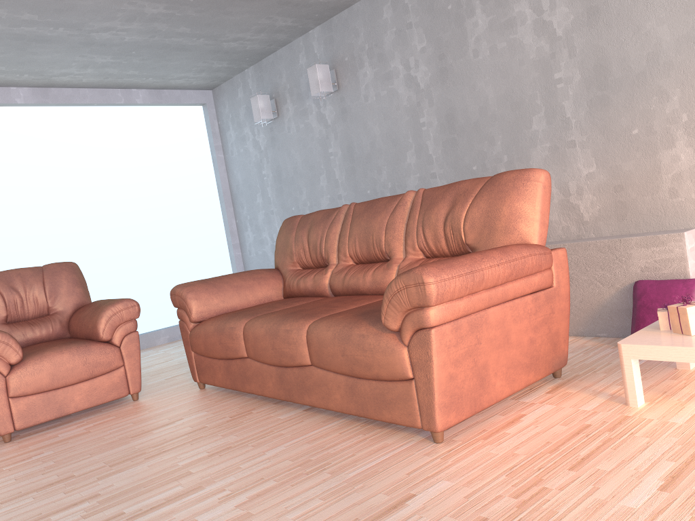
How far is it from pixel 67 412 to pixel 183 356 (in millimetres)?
1575

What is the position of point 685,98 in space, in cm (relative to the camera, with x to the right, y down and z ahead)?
(165, -79, 295)

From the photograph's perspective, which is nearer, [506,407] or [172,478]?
[172,478]

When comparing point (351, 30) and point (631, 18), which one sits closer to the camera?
point (631, 18)

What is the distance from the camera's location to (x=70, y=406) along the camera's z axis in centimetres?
339

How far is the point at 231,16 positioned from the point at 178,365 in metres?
2.62

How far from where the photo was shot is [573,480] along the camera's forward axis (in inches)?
68.8

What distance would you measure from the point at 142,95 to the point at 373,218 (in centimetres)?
360

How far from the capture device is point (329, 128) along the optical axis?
16.4 ft

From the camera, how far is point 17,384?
322 cm

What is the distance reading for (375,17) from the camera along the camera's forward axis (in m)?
4.40

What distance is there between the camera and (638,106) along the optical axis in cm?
312

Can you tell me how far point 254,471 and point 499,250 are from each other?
49.4 inches

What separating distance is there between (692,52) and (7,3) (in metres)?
3.77

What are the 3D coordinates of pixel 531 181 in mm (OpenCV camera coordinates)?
(805, -346, 2631)

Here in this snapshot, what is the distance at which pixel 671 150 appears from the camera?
3.03m

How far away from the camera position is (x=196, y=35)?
4.64 meters

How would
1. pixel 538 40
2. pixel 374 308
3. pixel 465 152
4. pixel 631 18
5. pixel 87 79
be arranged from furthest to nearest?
pixel 87 79
pixel 465 152
pixel 538 40
pixel 631 18
pixel 374 308

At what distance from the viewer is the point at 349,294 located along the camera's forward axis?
10.9 feet

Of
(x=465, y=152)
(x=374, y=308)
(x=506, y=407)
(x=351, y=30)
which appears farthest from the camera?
(x=351, y=30)

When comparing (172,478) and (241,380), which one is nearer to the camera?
(172,478)

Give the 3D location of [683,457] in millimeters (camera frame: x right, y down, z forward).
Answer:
(989, 581, 1774)

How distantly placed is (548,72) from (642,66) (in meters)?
0.53
